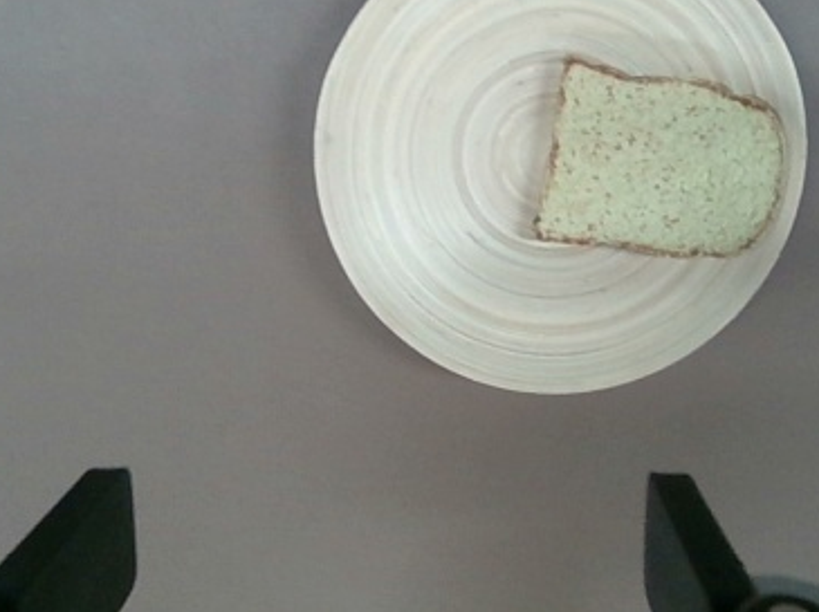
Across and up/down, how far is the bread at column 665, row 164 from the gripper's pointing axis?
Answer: Right by 5.7 inches, then up by 1.9 inches
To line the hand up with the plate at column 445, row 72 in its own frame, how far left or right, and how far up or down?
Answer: Right by 0.4 inches, then up by 4.1 inches
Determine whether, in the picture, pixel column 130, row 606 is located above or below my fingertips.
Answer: Below
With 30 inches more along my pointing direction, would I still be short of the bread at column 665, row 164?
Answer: No
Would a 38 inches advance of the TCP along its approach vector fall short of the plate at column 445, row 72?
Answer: No
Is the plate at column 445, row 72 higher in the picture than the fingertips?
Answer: Yes
